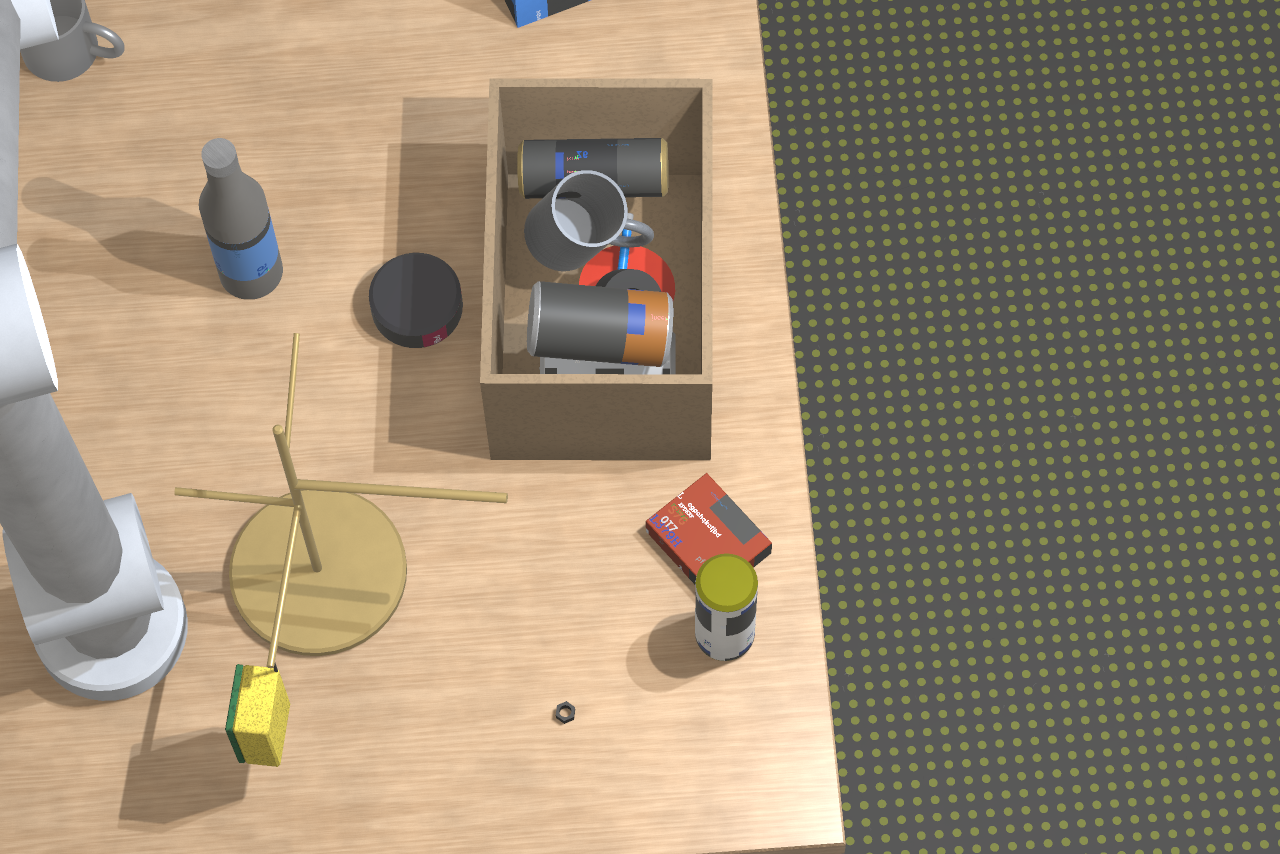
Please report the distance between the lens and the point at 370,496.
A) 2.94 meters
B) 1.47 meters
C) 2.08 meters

A

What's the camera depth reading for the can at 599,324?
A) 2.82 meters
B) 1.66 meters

A

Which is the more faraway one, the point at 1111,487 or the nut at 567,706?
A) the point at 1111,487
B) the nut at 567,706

A

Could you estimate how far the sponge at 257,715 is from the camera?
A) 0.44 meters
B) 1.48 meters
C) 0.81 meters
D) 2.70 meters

D

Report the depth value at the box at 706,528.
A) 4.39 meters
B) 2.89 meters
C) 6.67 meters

B

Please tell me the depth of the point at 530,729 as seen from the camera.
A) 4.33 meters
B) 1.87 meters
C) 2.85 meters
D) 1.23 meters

C

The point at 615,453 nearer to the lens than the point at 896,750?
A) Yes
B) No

A

